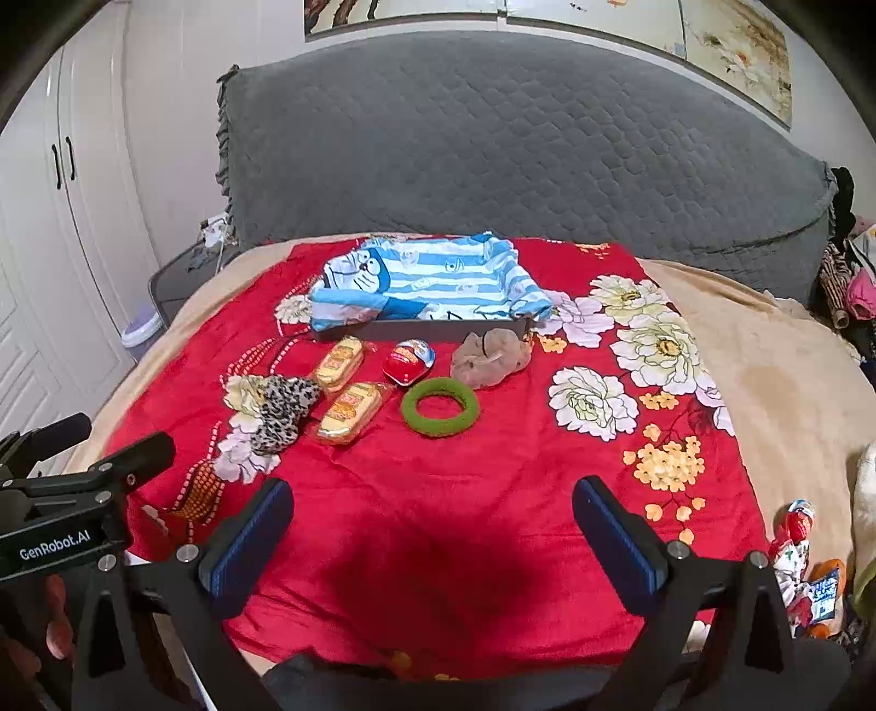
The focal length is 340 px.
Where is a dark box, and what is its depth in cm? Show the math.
Position in the image: (416, 330)
Opposite edges: (315, 332), (529, 330)
Size in the image = √((529 - 315)² + (332 - 330)²) = 214 px
Physical size ≈ 30.4 cm
Distance = focal length · physical size / size in the image = 340 · 30.4 / 214 = 48.3 cm
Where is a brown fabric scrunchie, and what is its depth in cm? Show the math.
Position in the image: (490, 357)
Opposite edges: (450, 366), (531, 349)
Size in the image = √((531 - 450)² + (366 - 349)²) = 83 px
Physical size ≈ 9.5 cm
Distance = focal length · physical size / size in the image = 340 · 9.5 / 83 = 38.9 cm
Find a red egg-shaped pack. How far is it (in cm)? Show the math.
Position in the image: (407, 361)
Opposite edges: (390, 380), (426, 343)
Size in the image = √((426 - 390)² + (380 - 343)²) = 52 px
Physical size ≈ 6.3 cm
Distance = focal length · physical size / size in the image = 340 · 6.3 / 52 = 41.2 cm
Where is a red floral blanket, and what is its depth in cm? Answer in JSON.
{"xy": [438, 520], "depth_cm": 27.2}
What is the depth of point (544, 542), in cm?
24.6
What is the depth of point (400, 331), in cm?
45.5
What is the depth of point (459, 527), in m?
0.27
